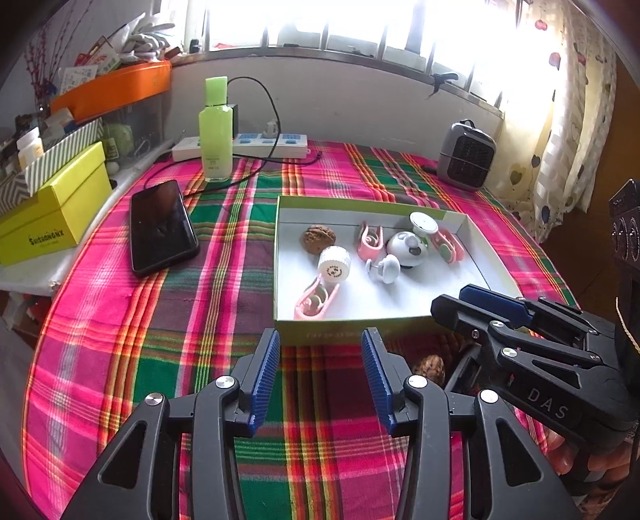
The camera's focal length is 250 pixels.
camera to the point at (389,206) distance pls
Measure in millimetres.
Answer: Its depth is about 260 mm.
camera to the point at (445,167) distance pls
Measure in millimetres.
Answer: Its depth is about 409 mm.
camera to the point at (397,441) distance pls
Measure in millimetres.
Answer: Its depth is about 131 mm.
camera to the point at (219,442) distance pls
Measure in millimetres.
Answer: Its depth is about 50 mm.
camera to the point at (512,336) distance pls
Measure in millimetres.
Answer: Its depth is about 86 mm.
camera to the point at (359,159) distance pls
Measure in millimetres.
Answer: Its depth is about 439 mm.
